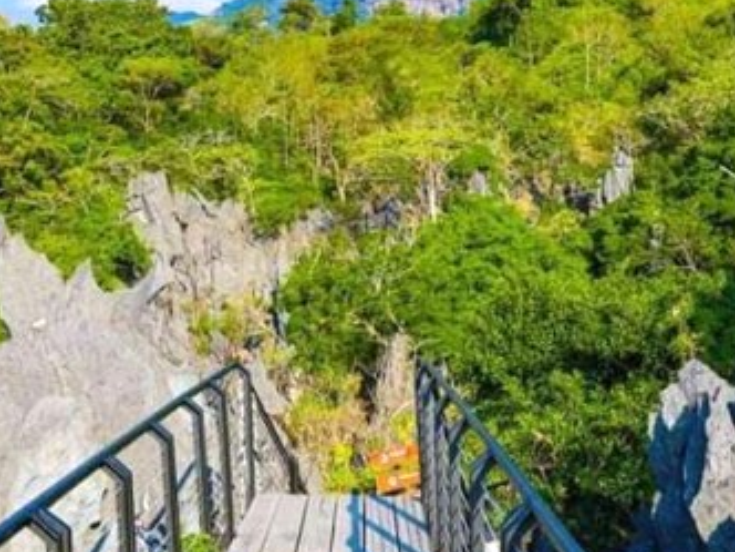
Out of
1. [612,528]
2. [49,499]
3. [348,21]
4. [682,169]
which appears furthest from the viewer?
[348,21]

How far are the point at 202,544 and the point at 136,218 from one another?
22906 mm

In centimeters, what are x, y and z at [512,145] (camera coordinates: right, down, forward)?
(515, -463, 3429)

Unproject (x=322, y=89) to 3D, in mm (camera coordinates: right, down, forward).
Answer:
(-1951, -8161, 42823)

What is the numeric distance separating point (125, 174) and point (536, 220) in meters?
14.0

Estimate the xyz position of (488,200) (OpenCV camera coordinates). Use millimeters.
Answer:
(3062, -1912, 24547)

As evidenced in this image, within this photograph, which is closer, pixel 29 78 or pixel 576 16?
pixel 29 78

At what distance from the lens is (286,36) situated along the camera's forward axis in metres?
56.2

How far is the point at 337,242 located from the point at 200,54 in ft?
87.5

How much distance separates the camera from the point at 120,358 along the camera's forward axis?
949 cm

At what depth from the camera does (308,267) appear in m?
23.4

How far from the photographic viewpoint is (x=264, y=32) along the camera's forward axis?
193ft

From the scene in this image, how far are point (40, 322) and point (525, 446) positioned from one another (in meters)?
7.09

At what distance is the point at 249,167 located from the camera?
3479 centimetres

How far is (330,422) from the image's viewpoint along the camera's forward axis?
1897cm

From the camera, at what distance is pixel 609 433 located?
1377 centimetres

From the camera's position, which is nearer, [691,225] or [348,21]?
[691,225]

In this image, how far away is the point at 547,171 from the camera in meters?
33.3

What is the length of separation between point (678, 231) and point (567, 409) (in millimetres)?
7790

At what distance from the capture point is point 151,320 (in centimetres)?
1672

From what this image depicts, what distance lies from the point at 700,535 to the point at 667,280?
437 inches

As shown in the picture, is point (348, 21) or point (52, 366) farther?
point (348, 21)

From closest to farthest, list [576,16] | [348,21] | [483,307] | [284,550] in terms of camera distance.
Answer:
1. [284,550]
2. [483,307]
3. [576,16]
4. [348,21]
